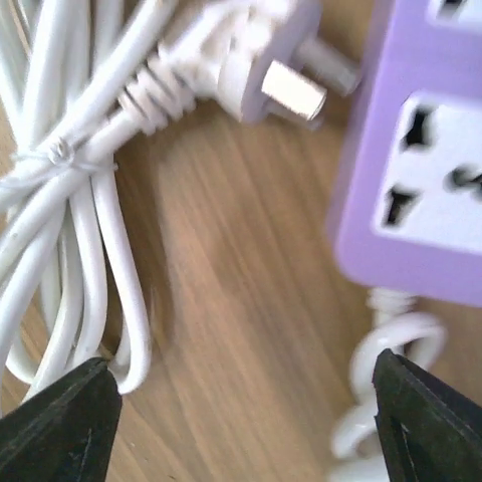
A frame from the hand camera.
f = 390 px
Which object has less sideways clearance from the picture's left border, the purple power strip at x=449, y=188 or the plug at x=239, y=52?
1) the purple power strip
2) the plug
2)
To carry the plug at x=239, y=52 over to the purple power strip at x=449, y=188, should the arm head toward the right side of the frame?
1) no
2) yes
2)
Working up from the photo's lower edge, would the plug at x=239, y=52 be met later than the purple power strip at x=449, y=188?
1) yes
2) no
1)
